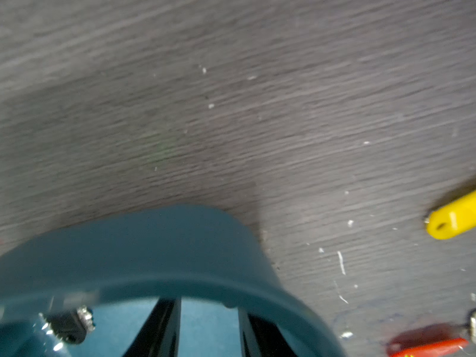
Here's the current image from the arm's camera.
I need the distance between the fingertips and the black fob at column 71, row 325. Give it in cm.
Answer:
9.5 cm
